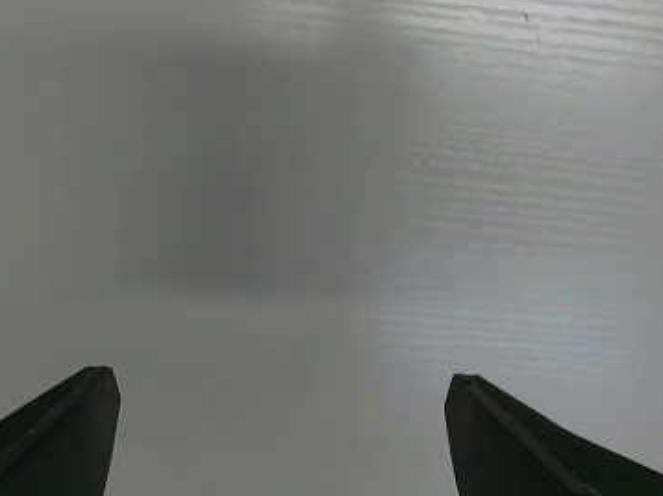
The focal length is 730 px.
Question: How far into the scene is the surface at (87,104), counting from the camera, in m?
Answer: Roughly 0.285 m.

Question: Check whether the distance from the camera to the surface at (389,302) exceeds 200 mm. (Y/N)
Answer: Y.

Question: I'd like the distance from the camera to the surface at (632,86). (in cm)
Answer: Roughly 28.0 cm.

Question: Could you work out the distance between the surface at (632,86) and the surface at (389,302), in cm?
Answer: Roughly 12.5 cm.

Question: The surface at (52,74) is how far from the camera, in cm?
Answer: Roughly 28.2 cm.

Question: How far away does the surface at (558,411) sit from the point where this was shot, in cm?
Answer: Roughly 32.7 cm.

